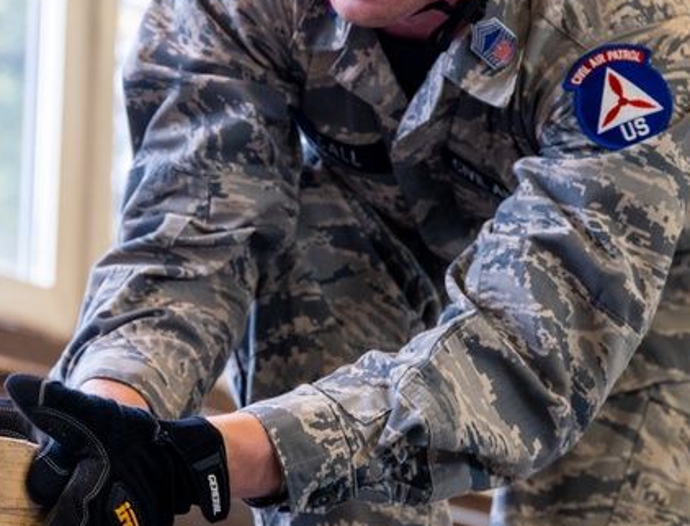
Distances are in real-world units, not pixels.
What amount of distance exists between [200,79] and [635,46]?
40cm

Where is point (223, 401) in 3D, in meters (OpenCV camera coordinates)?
(-0.19, 0.21, 3.23)

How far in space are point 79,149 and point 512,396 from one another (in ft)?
5.38

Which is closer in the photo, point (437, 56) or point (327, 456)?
point (327, 456)

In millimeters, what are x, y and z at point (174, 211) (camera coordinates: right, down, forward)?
(-155, -47, 1891)

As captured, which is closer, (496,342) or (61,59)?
(496,342)

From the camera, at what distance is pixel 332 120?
2.01 meters

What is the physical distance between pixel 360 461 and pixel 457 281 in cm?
24

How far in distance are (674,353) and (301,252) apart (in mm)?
392

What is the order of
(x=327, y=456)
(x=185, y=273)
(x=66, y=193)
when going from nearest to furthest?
(x=327, y=456)
(x=185, y=273)
(x=66, y=193)

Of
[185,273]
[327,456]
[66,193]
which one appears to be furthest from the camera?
[66,193]

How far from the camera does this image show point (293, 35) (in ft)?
6.45

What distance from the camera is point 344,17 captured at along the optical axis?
186 centimetres

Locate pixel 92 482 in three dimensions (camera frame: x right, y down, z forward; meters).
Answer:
(-0.18, 0.15, 1.44)

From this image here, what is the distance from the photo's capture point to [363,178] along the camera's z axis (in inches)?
81.5

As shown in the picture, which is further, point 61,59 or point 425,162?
point 61,59

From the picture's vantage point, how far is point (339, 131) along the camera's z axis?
79.0 inches

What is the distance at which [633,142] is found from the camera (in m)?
1.79

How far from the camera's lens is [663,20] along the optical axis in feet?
6.14

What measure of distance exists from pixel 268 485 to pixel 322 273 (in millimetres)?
533

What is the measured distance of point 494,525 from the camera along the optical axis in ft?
7.07

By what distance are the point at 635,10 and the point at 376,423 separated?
0.50m

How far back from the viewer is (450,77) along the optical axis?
189 cm
